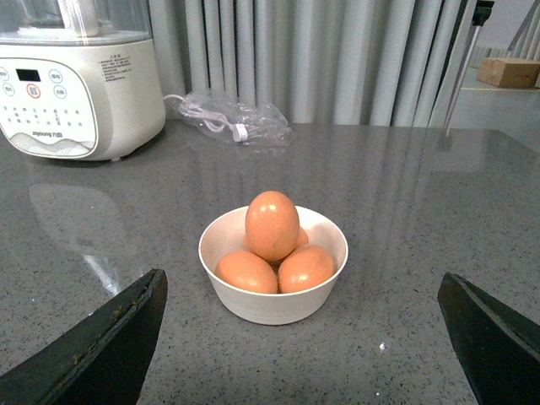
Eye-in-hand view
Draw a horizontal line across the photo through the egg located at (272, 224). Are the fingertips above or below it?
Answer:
In the photo, the fingertips are below the egg located at (272, 224).
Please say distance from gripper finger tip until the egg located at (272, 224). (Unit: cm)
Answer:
About 15.0 cm from the egg located at (272, 224).
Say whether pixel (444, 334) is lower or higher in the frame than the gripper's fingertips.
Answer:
In the frame, pixel (444, 334) appears lower than the gripper's fingertips.
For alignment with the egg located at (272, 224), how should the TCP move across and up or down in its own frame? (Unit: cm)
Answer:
In gripper coordinates, pointing the fingers straight at the egg located at (272, 224) calls for a shift of 0.7 cm to the left and 6.7 cm down.
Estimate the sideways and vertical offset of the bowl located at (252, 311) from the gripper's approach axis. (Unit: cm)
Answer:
Move the gripper 2.1 cm to the left and 11.9 cm down.
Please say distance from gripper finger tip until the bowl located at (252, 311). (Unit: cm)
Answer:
About 15.6 cm from the bowl located at (252, 311).
